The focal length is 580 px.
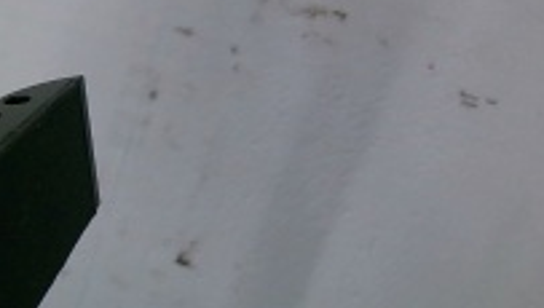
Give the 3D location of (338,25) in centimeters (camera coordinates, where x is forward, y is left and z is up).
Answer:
(24.6, -2.9, 5.6)

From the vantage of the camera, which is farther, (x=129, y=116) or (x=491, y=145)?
(x=129, y=116)

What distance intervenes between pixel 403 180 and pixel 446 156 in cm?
2.1

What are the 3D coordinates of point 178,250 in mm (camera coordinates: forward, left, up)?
(273, 42, -43)

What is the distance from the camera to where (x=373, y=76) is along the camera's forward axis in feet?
0.81

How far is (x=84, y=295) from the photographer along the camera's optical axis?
0.28 meters

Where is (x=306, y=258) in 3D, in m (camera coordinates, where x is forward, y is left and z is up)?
(0.265, -0.016, -0.046)

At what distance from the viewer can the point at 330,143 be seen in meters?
0.26

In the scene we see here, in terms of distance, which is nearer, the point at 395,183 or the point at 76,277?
the point at 395,183

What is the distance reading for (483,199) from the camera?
250mm

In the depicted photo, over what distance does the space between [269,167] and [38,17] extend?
12.5cm

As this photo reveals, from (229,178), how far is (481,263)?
4.58 inches

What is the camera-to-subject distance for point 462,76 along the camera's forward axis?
242mm

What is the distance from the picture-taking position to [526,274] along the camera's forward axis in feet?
0.83

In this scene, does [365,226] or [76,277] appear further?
[76,277]

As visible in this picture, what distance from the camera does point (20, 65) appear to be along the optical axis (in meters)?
0.27

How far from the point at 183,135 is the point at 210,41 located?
0.143 ft

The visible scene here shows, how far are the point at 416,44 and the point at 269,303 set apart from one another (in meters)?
0.13

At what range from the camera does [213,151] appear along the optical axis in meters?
0.26

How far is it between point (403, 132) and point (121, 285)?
5.76 inches

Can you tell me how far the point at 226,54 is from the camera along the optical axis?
0.26m
